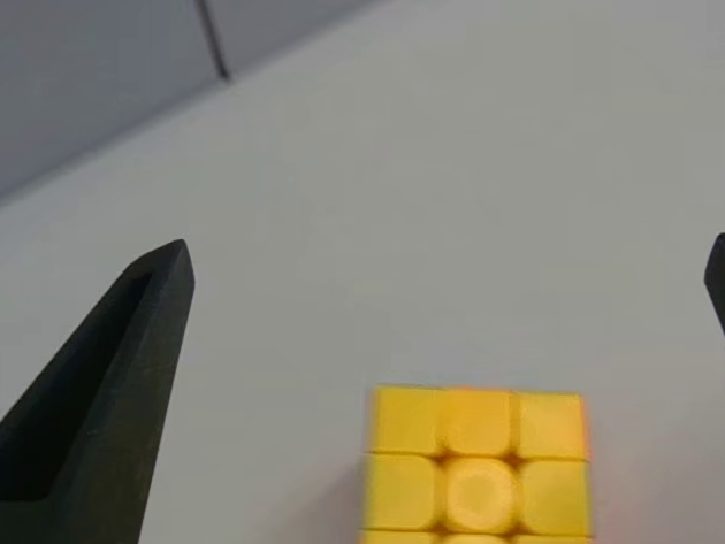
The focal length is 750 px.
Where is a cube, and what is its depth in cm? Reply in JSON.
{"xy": [475, 526], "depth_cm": 17.7}
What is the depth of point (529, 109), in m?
0.312
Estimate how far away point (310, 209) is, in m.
0.291
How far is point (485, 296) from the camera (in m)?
0.272
